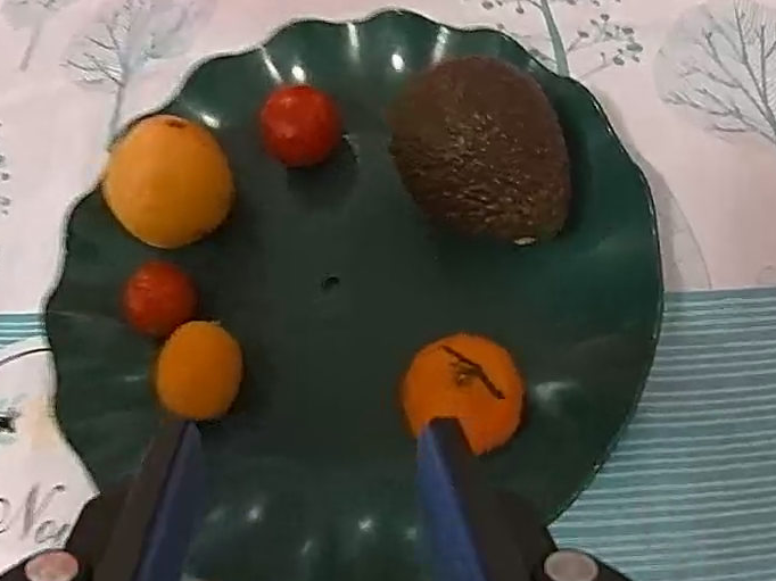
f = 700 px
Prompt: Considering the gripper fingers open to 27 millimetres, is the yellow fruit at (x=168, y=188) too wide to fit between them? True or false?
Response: True

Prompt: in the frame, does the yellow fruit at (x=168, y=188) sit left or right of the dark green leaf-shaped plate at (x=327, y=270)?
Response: Left

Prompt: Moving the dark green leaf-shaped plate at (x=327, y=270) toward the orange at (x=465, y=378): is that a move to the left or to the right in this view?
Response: Right

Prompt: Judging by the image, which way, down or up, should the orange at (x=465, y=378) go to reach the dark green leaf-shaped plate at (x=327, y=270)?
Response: Up

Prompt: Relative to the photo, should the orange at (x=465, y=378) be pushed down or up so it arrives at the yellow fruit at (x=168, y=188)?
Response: Up

